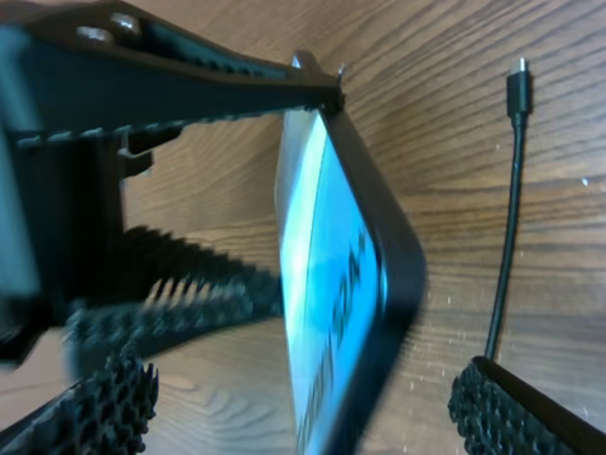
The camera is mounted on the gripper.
camera range to point (150, 33): 122 mm
depth reading for point (65, 90): 90 mm
measured distance point (599, 345) to point (142, 192): 503 mm
